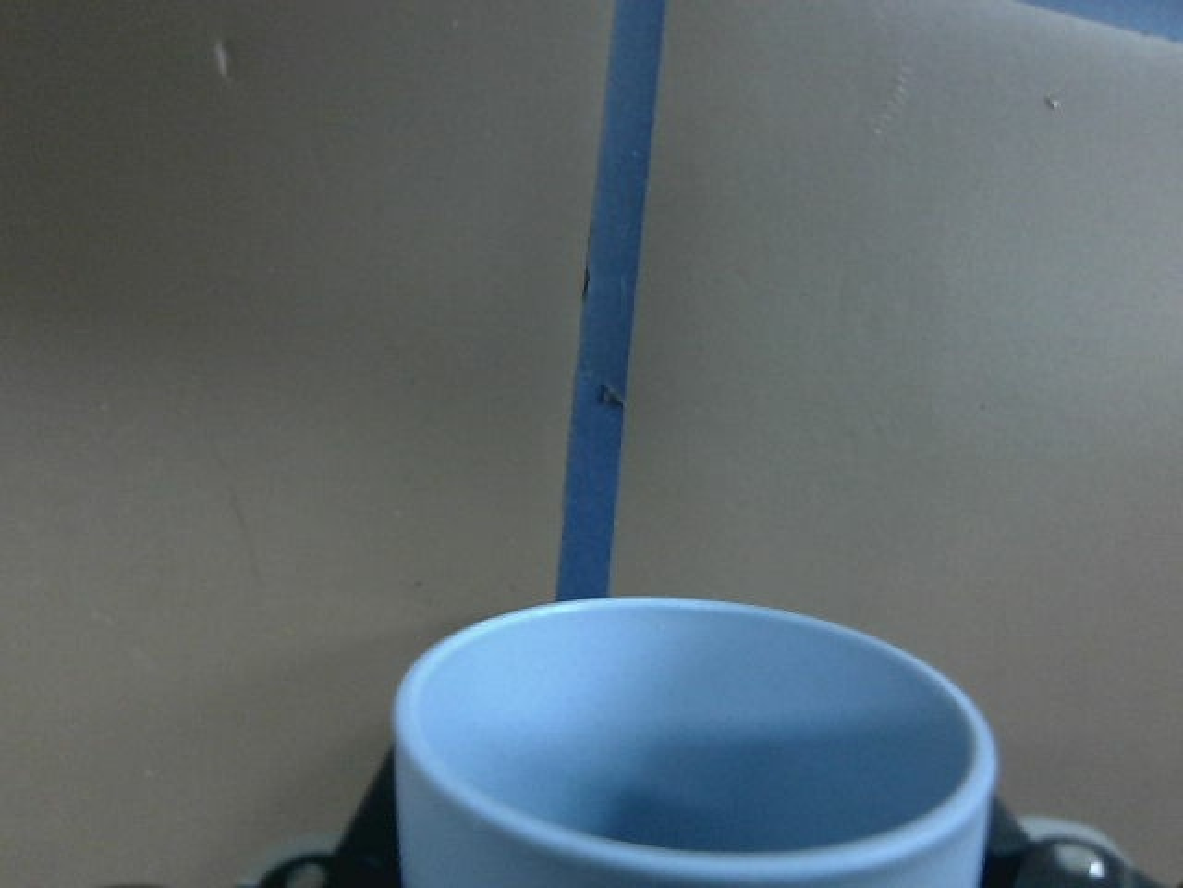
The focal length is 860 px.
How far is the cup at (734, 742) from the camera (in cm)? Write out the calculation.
Actual size ≈ 8.8 cm
Opposite edges: (396, 742), (991, 742)
Size in pixels = 991 - 396 = 595 px
Distance = focal length * actual size / size in pixels = 860 * 8.8 / 595 = 12.7 cm
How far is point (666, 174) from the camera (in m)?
0.171
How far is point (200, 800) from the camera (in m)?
0.151
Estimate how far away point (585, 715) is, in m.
0.137
